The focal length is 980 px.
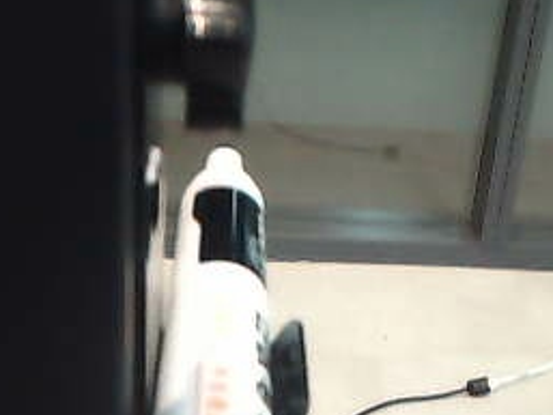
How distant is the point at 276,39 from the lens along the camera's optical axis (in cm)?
157.5

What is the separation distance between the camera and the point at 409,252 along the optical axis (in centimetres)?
171.5

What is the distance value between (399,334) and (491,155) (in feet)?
1.140

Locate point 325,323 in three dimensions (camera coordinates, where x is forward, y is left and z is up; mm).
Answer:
(1570, -80, -187)

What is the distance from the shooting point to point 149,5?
0.306 ft

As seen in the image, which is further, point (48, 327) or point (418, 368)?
point (418, 368)

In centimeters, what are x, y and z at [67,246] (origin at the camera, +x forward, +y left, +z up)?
(9.5, 2.0, -0.4)

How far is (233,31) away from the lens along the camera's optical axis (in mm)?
98

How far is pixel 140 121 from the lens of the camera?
0.318 ft

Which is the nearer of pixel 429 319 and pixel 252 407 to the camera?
pixel 252 407

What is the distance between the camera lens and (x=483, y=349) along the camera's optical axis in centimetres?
152.7

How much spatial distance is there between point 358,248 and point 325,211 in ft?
0.281

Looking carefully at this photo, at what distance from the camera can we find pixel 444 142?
5.441 ft

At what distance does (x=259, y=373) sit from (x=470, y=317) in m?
1.520

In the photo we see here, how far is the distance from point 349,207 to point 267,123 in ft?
0.701

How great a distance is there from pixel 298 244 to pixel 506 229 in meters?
0.368

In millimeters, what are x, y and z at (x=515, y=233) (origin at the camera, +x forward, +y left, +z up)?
(1723, -423, -46)

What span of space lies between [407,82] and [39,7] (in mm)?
1553

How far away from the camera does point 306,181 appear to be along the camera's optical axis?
5.558 feet

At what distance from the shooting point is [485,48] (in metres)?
1.579
